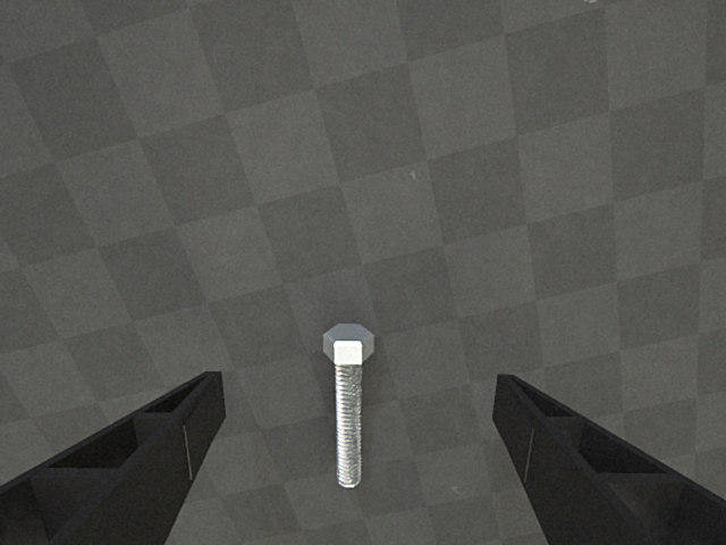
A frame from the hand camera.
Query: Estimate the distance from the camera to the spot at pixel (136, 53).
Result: ~3.5 inches
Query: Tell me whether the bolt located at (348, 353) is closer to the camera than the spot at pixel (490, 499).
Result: Yes
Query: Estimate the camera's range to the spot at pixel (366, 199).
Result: ~3.9 inches
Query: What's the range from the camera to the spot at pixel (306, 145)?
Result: ~3.8 inches
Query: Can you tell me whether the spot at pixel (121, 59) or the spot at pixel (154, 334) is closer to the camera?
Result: The spot at pixel (121, 59)
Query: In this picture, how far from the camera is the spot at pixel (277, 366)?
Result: ~4.6 inches
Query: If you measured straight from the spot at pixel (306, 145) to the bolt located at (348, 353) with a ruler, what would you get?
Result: ~2.2 inches
